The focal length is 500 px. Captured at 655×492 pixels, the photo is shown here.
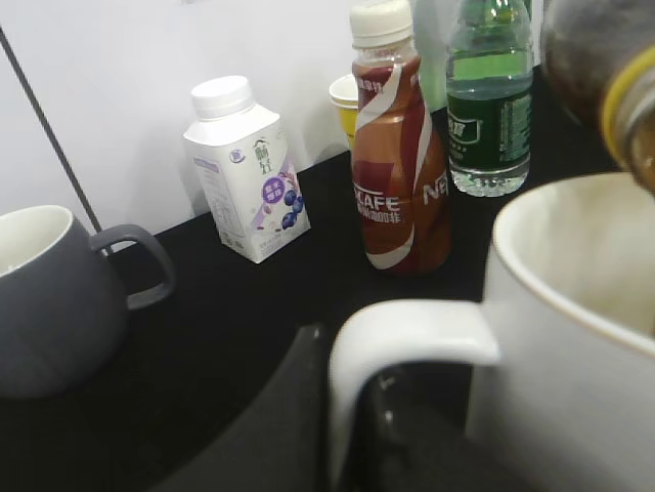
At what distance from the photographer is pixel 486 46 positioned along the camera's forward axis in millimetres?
320

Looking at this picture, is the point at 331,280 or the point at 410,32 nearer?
the point at 410,32

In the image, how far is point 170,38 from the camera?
1.223ft

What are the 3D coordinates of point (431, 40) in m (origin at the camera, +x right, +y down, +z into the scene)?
(0.101, -0.184, 0.493)

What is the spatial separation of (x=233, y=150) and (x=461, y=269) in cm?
16.1

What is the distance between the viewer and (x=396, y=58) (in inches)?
10.36

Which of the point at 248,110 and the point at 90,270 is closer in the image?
the point at 90,270

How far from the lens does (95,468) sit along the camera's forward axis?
0.240 meters

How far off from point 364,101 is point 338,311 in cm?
12.1

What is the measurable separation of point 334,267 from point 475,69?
0.514ft

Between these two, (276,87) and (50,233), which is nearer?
(50,233)

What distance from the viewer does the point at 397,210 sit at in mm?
290

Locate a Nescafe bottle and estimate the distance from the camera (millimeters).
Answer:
(397,154), 279 millimeters

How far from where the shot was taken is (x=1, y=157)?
343 mm

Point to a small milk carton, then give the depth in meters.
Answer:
[246,169], 0.331 meters

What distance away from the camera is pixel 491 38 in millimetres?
317

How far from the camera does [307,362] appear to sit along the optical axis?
88 millimetres

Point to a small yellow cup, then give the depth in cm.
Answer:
[346,97], 39.0 cm

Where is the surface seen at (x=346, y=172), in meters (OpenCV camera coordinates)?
(0.017, -0.050, 0.448)

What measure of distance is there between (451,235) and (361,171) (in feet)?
0.287
